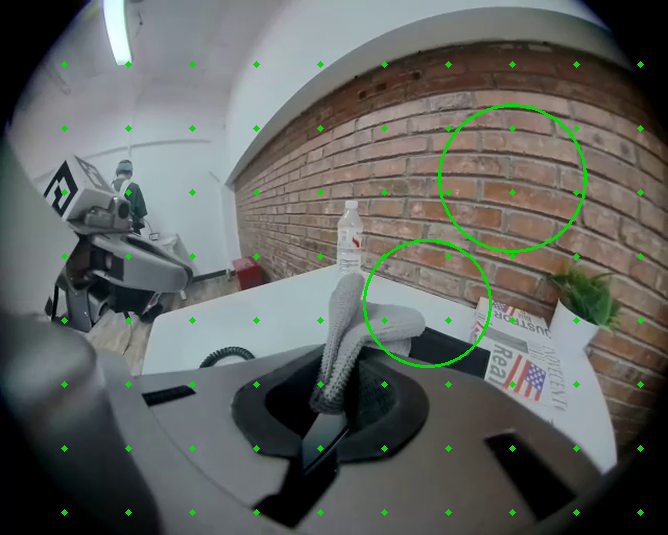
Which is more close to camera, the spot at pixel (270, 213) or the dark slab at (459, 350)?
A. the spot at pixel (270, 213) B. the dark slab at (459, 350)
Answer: B. the dark slab at (459, 350)
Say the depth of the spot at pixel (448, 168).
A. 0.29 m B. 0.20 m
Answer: A. 0.29 m
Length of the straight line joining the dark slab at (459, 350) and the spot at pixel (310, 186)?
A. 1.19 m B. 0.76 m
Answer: B. 0.76 m
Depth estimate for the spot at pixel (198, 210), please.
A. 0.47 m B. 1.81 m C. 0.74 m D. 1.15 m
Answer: B. 1.81 m
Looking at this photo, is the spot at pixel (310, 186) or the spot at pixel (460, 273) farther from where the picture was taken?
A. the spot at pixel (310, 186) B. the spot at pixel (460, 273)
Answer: A. the spot at pixel (310, 186)
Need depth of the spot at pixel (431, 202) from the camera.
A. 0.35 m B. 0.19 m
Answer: A. 0.35 m
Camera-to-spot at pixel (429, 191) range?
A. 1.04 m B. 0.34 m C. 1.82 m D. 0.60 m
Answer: B. 0.34 m
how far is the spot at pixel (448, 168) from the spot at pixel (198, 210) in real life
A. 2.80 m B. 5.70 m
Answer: A. 2.80 m
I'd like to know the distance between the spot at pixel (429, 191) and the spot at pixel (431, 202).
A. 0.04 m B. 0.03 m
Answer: B. 0.03 m
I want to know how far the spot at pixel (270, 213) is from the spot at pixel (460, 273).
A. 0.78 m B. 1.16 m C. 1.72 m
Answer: B. 1.16 m
